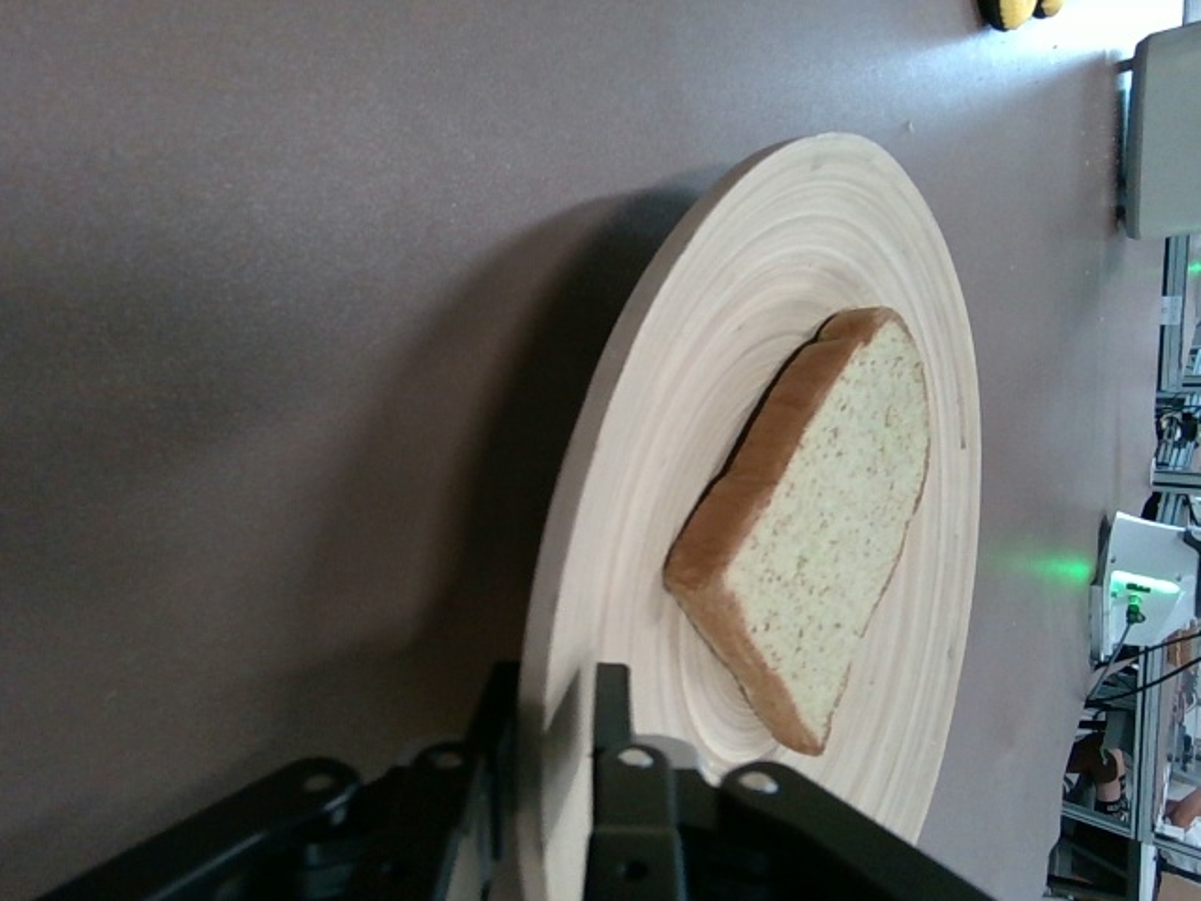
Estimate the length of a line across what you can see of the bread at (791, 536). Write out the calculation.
Actual size ~ 13.3 cm
Endpoints: (736, 678), (880, 309)
Apparent size = sqrt((880 - 736)**2 + (678 - 309)**2) = 396 px
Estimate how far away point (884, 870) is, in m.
0.091
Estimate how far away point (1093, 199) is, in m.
0.818
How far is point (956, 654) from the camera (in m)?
0.353
